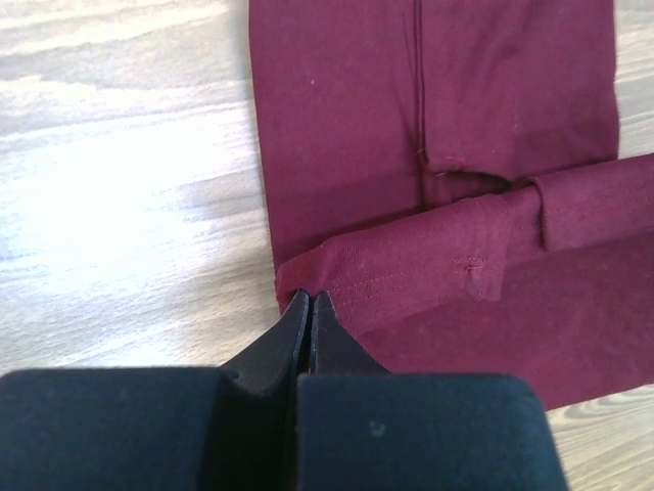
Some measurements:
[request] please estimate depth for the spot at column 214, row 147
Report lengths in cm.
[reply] 20.7 centimeters
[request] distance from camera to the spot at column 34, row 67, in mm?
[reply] 184 millimeters
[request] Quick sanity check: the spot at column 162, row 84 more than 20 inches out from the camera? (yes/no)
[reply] no
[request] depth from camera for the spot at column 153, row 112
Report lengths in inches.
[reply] 7.8 inches
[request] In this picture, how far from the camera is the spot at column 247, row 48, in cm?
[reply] 20.6 centimeters
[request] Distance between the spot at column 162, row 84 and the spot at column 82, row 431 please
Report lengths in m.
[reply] 0.204 meters
